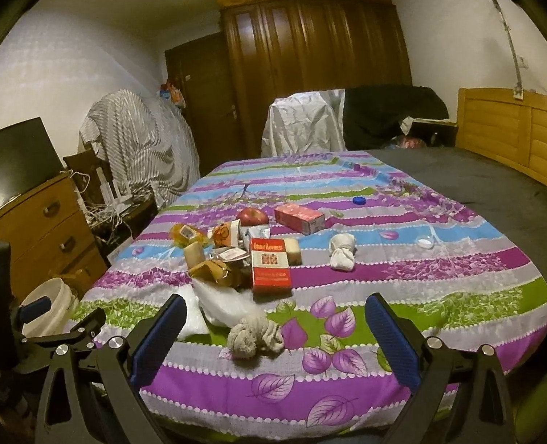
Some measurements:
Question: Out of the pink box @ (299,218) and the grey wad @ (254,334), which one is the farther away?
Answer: The pink box

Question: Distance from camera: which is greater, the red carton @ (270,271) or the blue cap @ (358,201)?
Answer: The blue cap

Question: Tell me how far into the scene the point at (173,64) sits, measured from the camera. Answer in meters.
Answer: 2.245 m

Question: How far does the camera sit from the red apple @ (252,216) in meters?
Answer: 0.491 m

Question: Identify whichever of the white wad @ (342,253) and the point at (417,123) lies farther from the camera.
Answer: The point at (417,123)

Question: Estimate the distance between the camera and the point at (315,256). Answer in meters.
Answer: 0.402 m

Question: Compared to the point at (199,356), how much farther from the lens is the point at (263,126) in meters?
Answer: 1.908 m

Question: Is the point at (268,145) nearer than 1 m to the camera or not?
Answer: No

